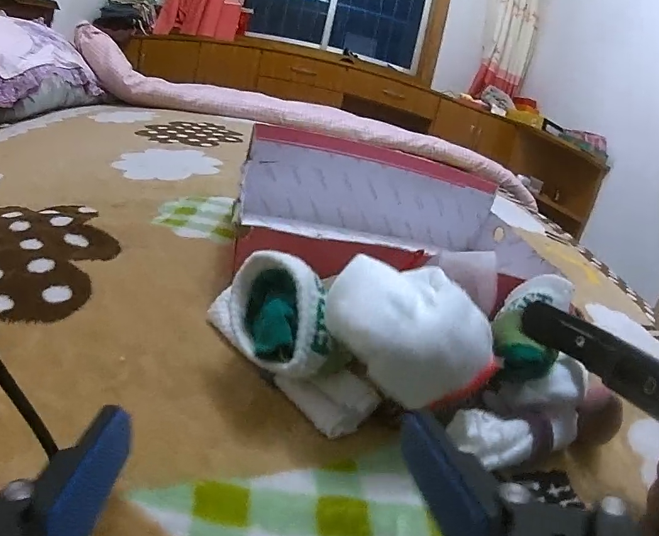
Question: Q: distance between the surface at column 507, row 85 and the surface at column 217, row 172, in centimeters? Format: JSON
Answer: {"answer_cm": 276.2}

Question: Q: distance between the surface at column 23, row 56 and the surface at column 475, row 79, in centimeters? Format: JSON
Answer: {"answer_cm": 267.8}

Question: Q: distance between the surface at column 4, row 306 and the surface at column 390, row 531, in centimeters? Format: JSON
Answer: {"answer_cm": 23.6}

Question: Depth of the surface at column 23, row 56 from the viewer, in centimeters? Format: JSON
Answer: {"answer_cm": 59.5}

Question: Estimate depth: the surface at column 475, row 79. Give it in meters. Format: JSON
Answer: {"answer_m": 2.419}

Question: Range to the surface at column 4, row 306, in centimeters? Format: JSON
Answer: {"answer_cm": 16.6}

